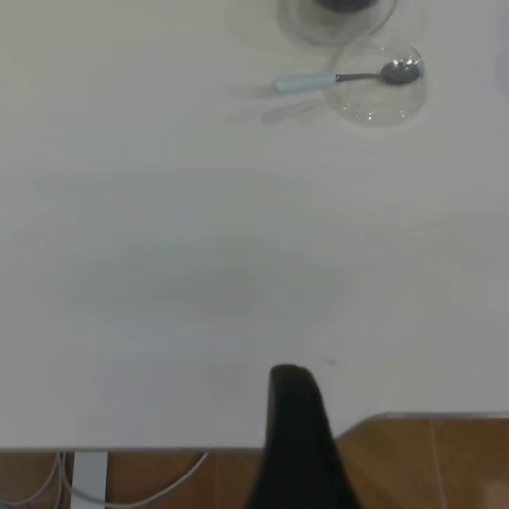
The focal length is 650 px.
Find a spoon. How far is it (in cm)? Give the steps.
Position in the image: (398, 73)
Edges: (272, 84), (421, 70)
Apparent size = sqrt((421 - 272)**2 + (84 - 70)**2) = 150 px
Physical size ~ 13.3 cm
Distance = focal length * physical size / apparent size = 650 * 13.3 / 150 = 57.6 cm
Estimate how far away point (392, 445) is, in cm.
117.3
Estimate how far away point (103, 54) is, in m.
0.600
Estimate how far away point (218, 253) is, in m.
0.516
